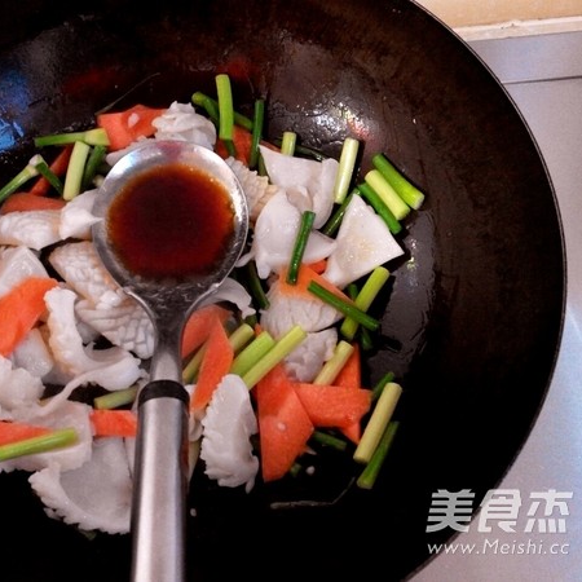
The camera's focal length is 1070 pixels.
the carrot slice at pixel [280, 423] width estimate (mm) ... 24
the dark brown sauce at pixel [171, 223] breadth (mm) ... 64
Euclidean the carrot slice at pixel [280, 423]–the chopped scallion at pixel [300, 246] (mm) ... 89
